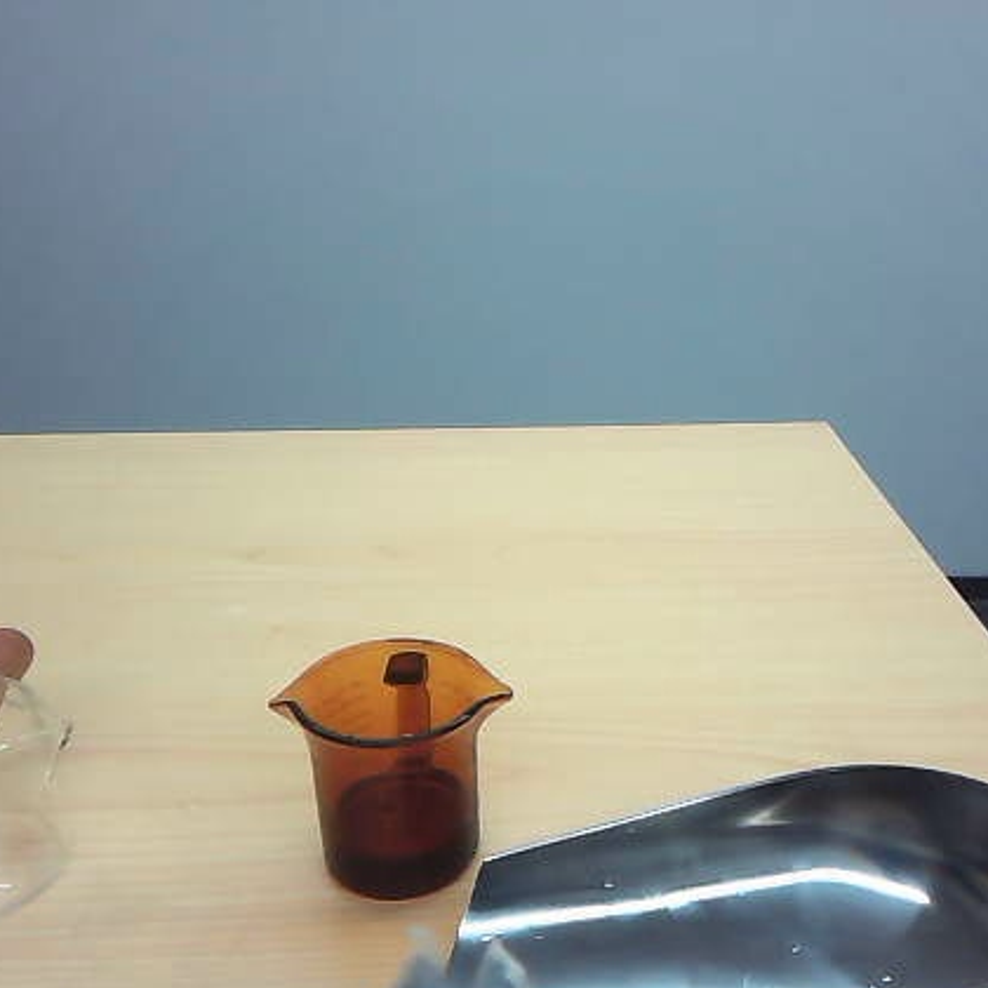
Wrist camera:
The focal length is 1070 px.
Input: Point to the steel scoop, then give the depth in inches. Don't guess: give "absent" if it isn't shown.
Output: <831, 939>, 11.2 inches
